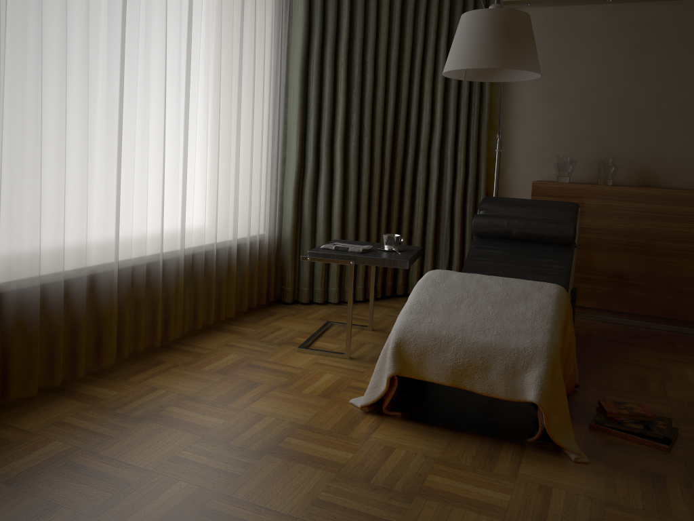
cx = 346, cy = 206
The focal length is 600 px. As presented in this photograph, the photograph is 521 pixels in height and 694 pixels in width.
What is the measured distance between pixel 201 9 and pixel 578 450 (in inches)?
102

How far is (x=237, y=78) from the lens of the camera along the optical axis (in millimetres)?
3377

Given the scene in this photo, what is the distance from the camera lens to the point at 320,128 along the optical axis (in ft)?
13.0

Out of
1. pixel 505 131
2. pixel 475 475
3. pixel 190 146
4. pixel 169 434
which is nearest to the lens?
pixel 475 475

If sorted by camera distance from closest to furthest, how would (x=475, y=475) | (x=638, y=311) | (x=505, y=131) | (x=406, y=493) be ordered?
1. (x=406, y=493)
2. (x=475, y=475)
3. (x=638, y=311)
4. (x=505, y=131)

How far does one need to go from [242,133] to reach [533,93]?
2.26 metres

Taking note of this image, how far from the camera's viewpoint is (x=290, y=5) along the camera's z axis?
12.7ft

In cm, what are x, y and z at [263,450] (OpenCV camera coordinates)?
(-28, 83, 203)

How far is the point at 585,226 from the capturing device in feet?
13.0

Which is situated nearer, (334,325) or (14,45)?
(14,45)

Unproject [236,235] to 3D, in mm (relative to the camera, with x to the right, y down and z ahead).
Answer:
(-640, 168, 3457)

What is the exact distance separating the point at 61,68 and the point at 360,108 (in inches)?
84.1

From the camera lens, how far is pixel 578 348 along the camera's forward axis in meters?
3.35

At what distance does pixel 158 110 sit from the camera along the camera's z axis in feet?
9.25

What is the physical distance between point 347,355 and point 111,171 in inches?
55.5

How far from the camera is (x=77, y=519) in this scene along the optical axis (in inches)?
63.1

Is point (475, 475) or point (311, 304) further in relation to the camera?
point (311, 304)

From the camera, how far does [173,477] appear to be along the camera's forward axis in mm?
1834

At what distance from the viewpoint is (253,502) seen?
1.72 metres

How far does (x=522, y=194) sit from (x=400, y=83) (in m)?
1.28

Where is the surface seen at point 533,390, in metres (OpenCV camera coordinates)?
(0.64, 0.63, 2.05)

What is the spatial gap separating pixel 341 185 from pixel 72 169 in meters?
1.90

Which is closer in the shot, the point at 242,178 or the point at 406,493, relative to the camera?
the point at 406,493
